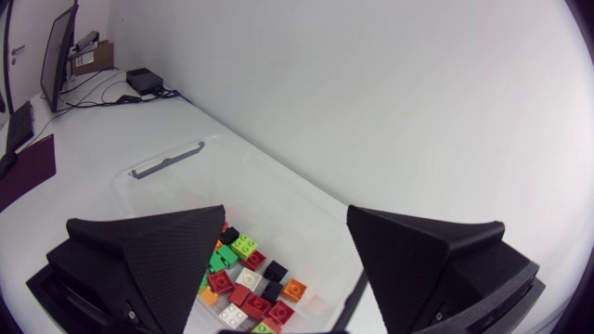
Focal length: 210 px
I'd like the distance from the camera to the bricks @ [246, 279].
Approximately 0.288 m.
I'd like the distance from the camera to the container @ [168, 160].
Approximately 0.256 m.
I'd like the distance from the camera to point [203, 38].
Approximately 0.605 m.
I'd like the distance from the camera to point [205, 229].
Approximately 0.081 m.
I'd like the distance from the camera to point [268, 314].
Approximately 0.239 m.
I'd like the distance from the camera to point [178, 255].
Approximately 0.061 m.
